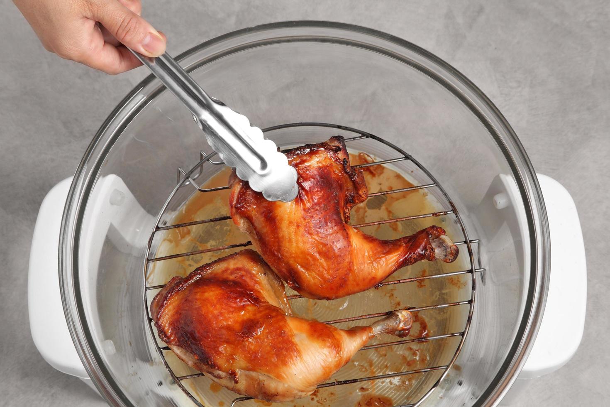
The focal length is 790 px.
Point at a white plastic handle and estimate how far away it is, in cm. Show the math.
Position in the image: (91, 246)
Edges: (40, 352), (111, 174)
Apparent size = sqrt((111 - 40)^2 + (352 - 174)^2) = 192 px
Physical size ≈ 15.9 cm
Distance from the camera = focal length * physical size / apparent size = 790 * 15.9 / 192 = 65.4 cm
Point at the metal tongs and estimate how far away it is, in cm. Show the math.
Position in the image: (230, 133)
Edges: (131, 50), (293, 197)
Apparent size = sqrt((293 - 131)^2 + (197 - 50)^2) = 219 px
Physical size ≈ 14.8 cm
Distance from the camera = focal length * physical size / apparent size = 790 * 14.8 / 219 = 53.4 cm
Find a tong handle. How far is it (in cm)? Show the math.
Position in the image: (206, 111)
Edges: (130, 49), (264, 172)
Apparent size = sqrt((264 - 130)^2 + (172 - 49)^2) = 182 px
Physical size ≈ 12.2 cm
Distance from the camera = focal length * physical size / apparent size = 790 * 12.2 / 182 = 53.0 cm
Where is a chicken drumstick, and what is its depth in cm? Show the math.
Position in the image: (255, 330)
Edges: (150, 304), (403, 335)
Apparent size = sqrt((403 - 150)^2 + (335 - 304)^2) = 255 px
Physical size ≈ 18.7 cm
Distance from the camera = focal length * physical size / apparent size = 790 * 18.7 / 255 = 57.9 cm
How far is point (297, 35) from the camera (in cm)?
65.8
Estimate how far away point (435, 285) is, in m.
0.677
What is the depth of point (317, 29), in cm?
65.1
